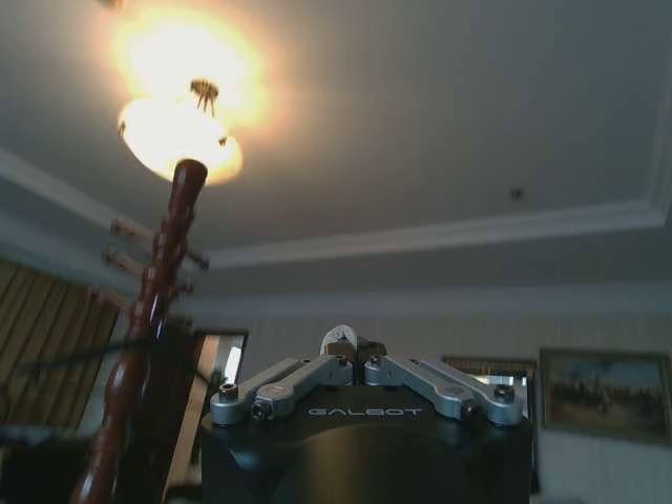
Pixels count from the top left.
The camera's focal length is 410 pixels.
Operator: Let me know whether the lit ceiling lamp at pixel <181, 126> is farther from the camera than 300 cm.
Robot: no
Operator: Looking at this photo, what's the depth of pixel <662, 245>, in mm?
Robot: About 2514 mm from the camera.
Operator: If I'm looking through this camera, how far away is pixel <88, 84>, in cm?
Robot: Somewhere near 223.4 cm.
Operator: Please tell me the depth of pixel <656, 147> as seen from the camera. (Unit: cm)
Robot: Approximately 194.8 cm.
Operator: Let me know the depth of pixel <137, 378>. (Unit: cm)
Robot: Around 91.5 cm.
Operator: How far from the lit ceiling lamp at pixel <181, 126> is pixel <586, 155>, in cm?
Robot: My estimate is 197.3 cm.
